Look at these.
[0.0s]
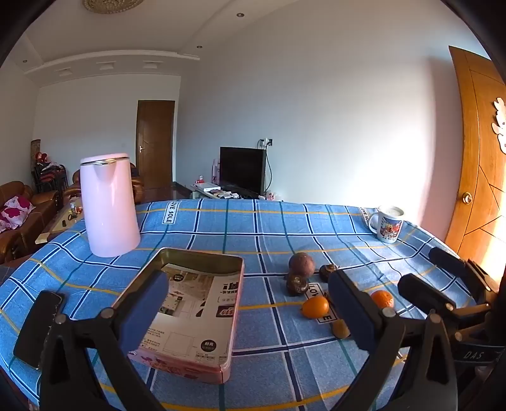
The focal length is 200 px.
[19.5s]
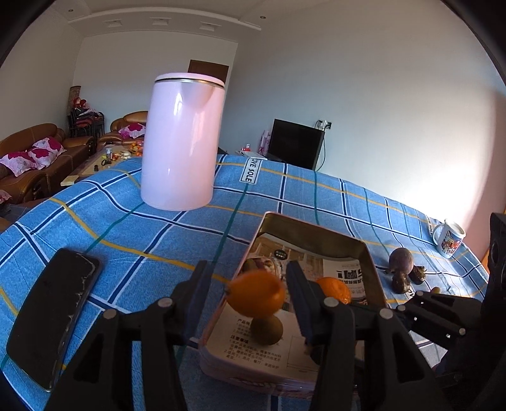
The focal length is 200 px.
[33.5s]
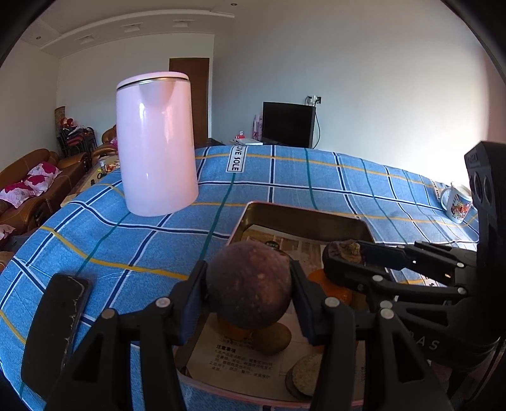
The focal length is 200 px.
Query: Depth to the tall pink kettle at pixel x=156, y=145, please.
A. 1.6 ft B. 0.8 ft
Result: B. 0.8 ft
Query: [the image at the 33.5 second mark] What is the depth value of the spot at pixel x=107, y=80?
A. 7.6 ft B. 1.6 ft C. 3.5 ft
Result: A. 7.6 ft
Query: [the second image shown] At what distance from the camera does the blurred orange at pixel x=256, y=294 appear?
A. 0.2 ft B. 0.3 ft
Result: B. 0.3 ft
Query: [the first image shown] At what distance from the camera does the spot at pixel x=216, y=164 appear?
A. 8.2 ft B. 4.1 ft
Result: A. 8.2 ft
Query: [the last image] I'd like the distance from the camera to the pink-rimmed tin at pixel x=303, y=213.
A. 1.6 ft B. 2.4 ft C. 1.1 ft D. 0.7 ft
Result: D. 0.7 ft
